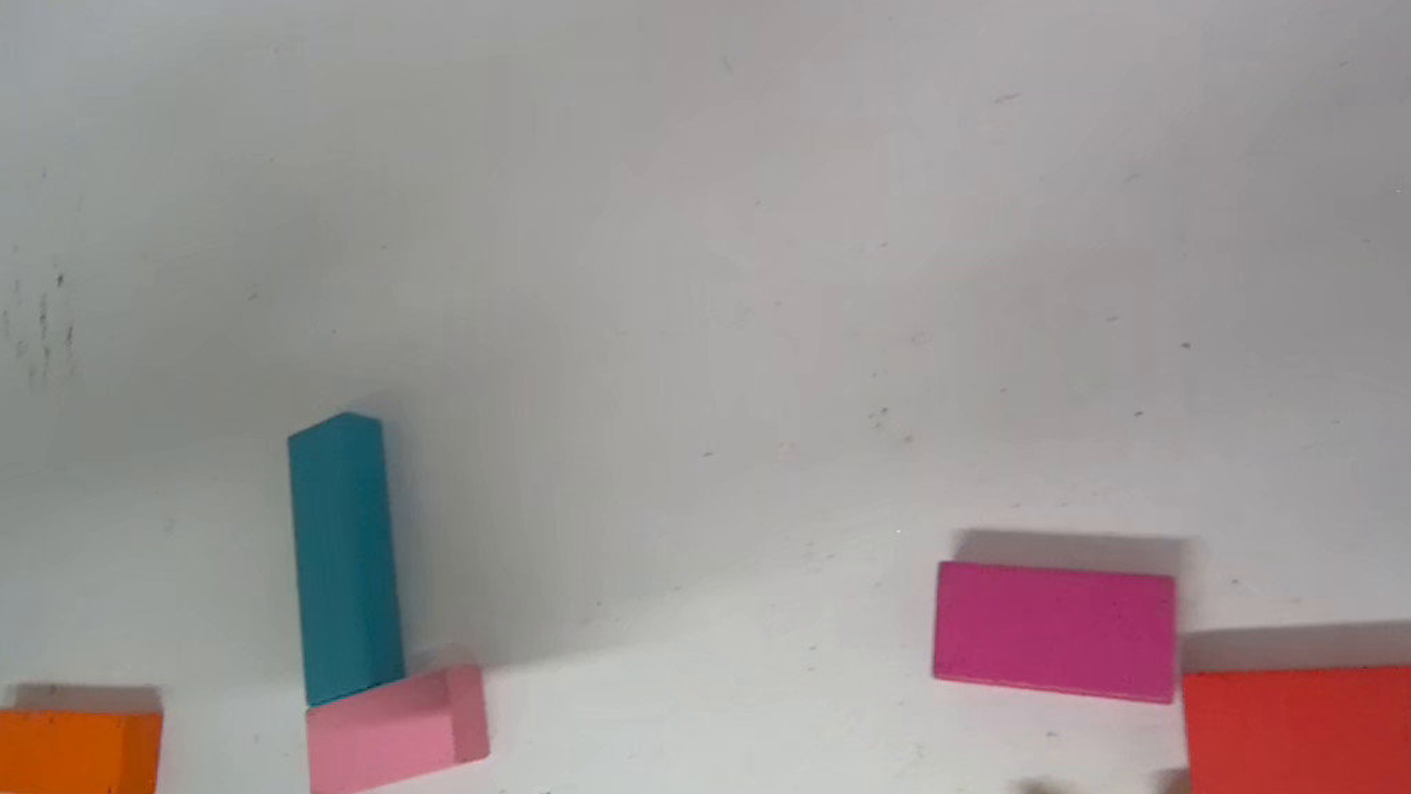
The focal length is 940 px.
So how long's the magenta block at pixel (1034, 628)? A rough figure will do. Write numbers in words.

six centimetres

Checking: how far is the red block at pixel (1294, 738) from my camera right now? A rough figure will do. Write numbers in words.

twenty-two centimetres

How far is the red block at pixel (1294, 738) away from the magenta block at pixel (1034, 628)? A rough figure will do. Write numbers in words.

six centimetres

